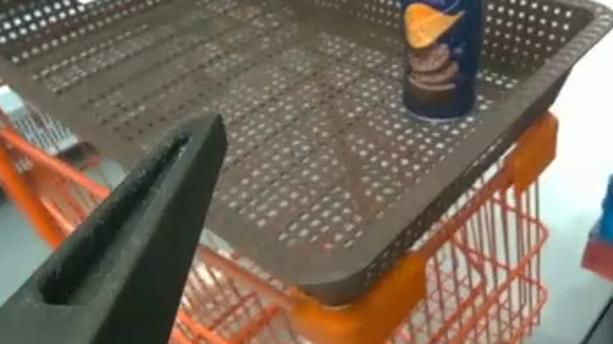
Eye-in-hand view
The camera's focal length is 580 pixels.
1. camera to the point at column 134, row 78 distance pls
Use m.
That's 0.583 m.
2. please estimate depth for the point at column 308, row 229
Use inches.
Approximately 15.6 in.
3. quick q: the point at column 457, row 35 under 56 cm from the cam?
yes
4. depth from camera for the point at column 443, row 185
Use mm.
Estimated at 302 mm.
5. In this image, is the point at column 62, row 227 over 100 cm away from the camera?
no
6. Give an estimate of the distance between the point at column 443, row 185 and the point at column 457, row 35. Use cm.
Around 15.1 cm, point to point.
